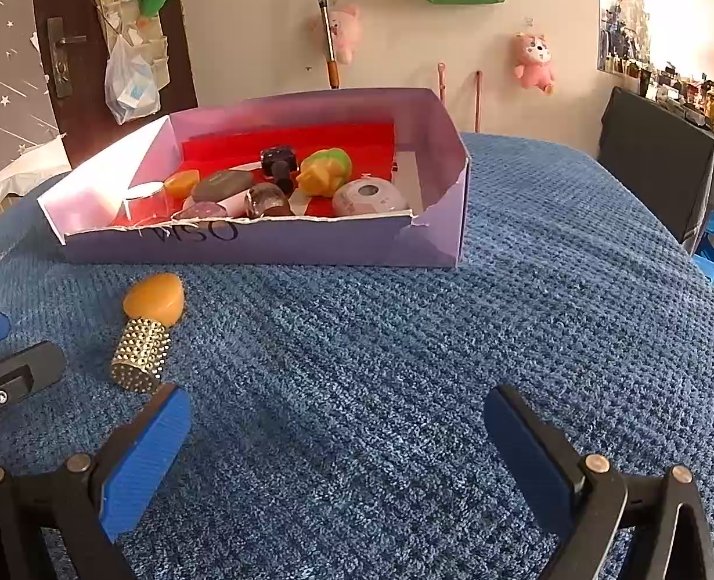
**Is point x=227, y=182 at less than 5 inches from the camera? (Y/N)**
N

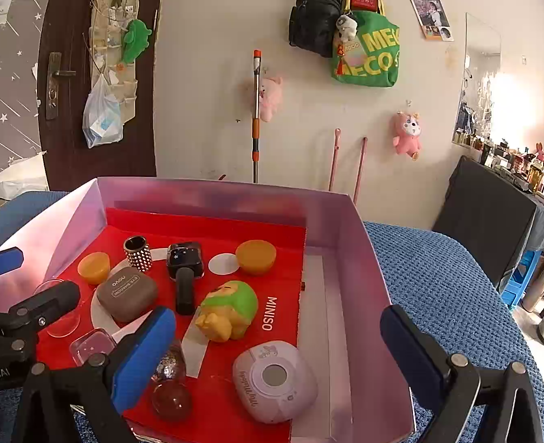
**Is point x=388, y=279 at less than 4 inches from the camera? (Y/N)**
N

